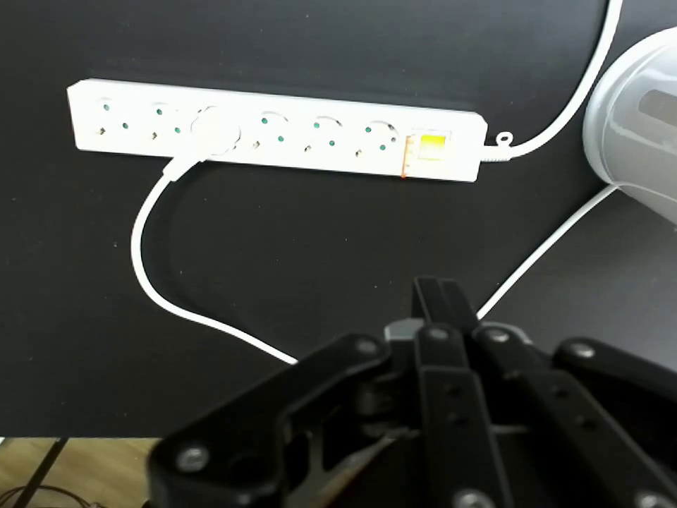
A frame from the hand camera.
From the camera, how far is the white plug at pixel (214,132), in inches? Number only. 15.7
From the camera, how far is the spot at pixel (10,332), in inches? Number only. 21.5
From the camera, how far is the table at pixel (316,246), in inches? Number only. 19.4
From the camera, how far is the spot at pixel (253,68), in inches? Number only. 16.5
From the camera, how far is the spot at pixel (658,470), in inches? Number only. 3.0
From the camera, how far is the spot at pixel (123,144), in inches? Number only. 16.8
